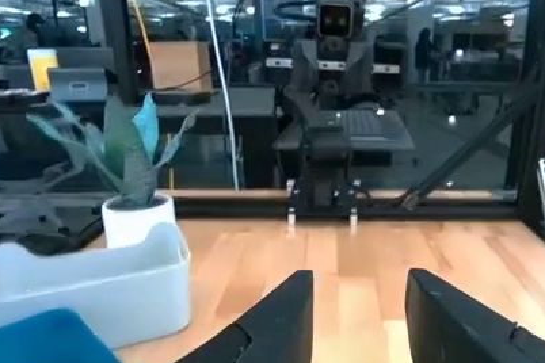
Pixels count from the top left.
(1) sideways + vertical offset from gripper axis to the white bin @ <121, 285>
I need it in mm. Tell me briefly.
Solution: Move 200 mm to the left and 147 mm down.
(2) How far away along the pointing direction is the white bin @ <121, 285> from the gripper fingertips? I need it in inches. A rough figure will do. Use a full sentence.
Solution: Along the tool axis, the white bin @ <121, 285> sits beyond the tool tip by 10 in.
